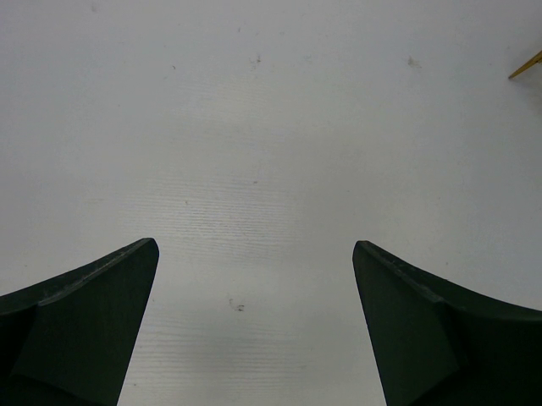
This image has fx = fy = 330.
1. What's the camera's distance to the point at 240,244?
13.3 inches
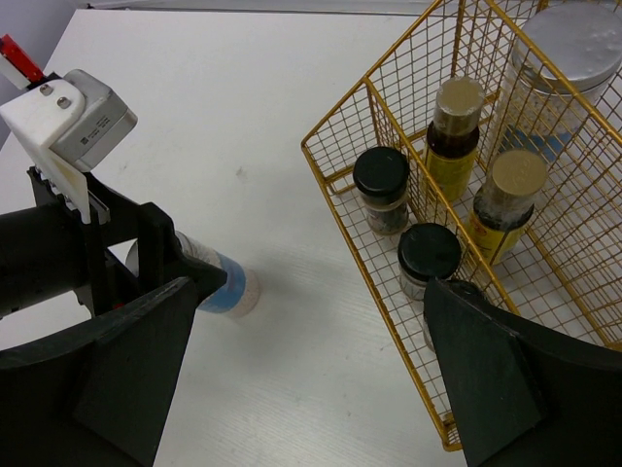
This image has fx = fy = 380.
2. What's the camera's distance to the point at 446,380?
4.9 inches
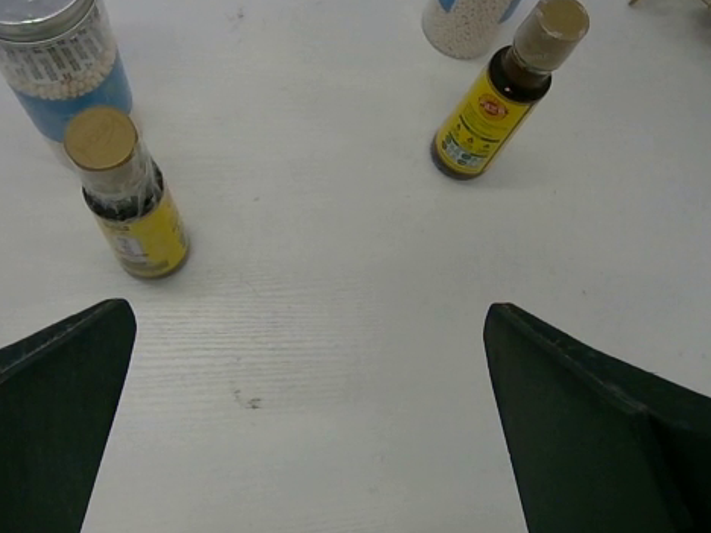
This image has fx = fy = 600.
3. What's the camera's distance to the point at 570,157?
17.2 inches
